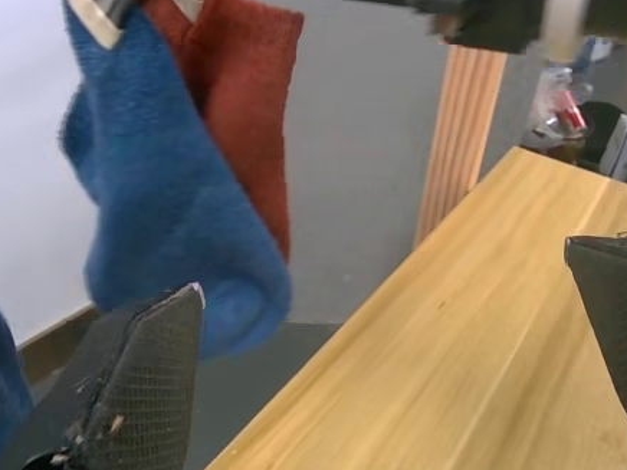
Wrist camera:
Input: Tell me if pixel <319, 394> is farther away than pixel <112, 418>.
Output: yep
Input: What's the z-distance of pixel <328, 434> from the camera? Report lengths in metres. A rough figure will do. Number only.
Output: 0.29
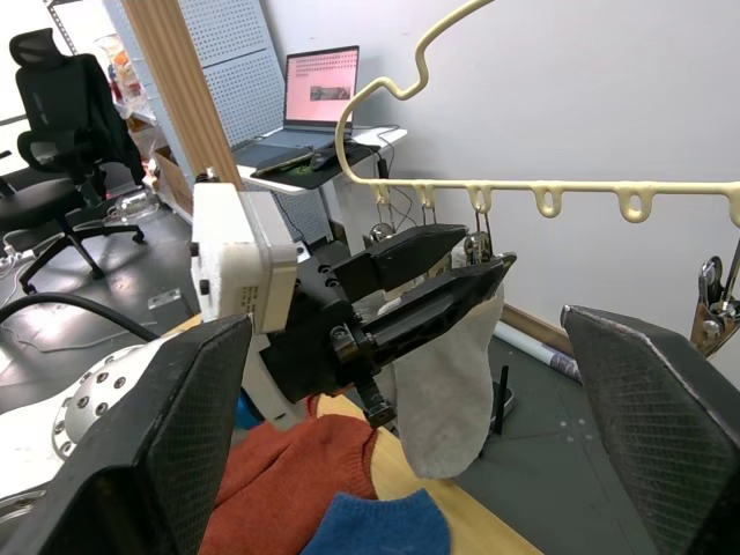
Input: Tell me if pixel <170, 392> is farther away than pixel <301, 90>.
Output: nope
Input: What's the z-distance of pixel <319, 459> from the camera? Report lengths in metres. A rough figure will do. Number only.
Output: 0.40
